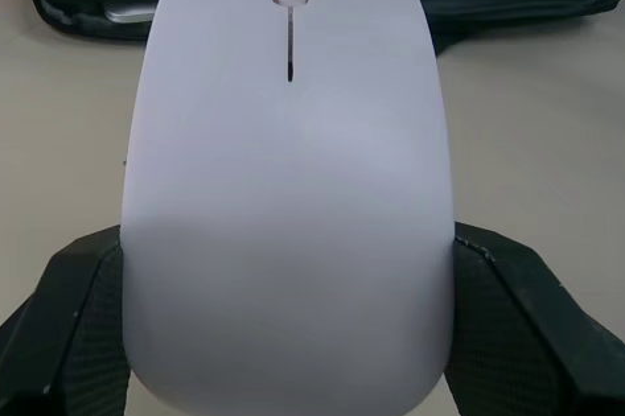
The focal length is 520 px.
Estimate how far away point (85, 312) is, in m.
0.06
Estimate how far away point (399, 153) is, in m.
0.08
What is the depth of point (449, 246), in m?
0.08
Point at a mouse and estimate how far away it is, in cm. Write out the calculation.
Pixel: (287, 238)
Edges: (125, 185), (451, 190)
Size in pixels = √((451 - 125)² + (190 - 185)²) = 326 px
True size ≈ 5.2 cm
Distance = focal length · true size / size in pixels = 520 · 5.2 / 326 = 8.3 cm
